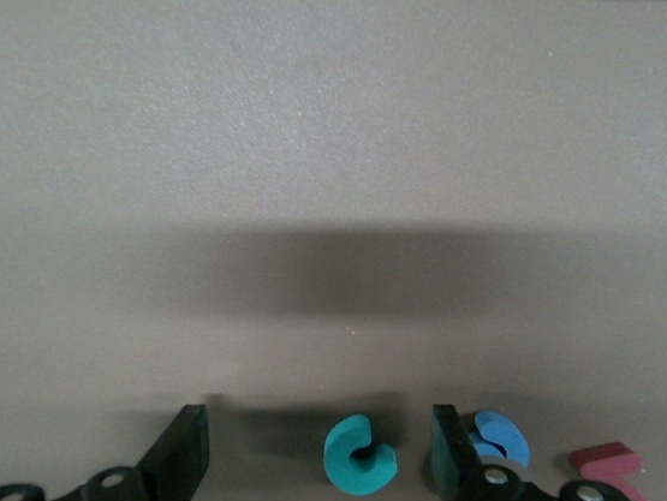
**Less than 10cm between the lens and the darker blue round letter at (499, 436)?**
no

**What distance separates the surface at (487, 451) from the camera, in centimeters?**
15.8cm

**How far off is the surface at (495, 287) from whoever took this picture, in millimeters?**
158mm

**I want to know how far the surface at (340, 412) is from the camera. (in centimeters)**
16.4cm

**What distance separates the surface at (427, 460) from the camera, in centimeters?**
16.7cm

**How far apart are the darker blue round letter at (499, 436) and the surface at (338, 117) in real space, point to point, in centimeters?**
12.0cm

